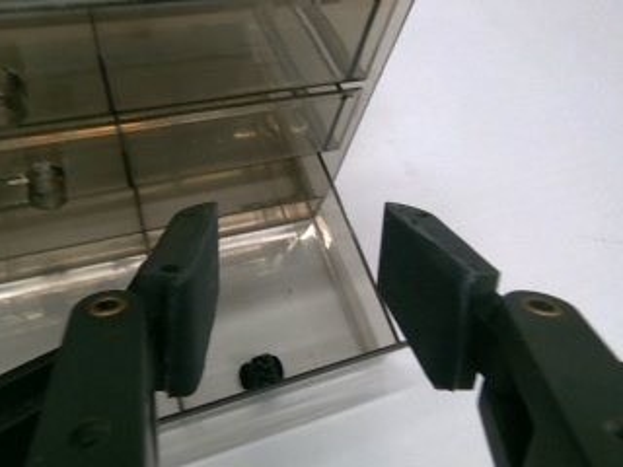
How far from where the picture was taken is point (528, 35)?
11.91 inches

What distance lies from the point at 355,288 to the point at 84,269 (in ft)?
0.357

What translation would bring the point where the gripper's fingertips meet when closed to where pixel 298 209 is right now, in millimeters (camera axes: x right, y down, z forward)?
(-6, -13, 80)

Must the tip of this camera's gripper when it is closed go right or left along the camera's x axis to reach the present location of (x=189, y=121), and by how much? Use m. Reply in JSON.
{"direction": "left", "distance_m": 0.036}

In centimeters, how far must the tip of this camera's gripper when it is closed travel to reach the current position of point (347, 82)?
5.6

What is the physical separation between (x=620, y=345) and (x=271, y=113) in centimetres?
18.1

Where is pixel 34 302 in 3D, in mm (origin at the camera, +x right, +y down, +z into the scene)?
(-103, 26, 147)

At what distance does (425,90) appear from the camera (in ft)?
0.832

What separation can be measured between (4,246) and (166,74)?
0.341 feet

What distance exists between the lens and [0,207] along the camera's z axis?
0.113 meters

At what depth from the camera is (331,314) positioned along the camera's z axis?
0.172 m

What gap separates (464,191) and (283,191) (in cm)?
9.3

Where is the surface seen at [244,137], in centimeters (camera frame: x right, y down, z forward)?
(-2.2, -3.2, 13.8)

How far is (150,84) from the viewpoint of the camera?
0.352ft

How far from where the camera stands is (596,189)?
0.794ft

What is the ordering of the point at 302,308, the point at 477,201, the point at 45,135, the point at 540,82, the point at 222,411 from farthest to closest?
1. the point at 540,82
2. the point at 477,201
3. the point at 302,308
4. the point at 222,411
5. the point at 45,135

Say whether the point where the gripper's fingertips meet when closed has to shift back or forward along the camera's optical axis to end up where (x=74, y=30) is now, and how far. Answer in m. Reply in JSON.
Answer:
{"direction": "back", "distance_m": 0.024}

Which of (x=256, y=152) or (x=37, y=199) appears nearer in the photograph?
(x=37, y=199)

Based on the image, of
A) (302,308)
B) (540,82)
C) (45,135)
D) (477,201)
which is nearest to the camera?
(45,135)

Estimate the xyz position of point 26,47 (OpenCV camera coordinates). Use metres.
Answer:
(-0.063, -0.041, 0.087)

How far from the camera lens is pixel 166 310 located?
0.071 m

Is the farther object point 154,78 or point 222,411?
point 222,411

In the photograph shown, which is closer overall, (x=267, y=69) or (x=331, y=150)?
(x=267, y=69)

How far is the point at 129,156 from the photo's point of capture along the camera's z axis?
4.92 inches

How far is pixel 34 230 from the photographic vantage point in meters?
0.158

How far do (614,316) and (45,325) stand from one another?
0.786ft

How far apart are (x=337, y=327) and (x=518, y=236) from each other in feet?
0.348
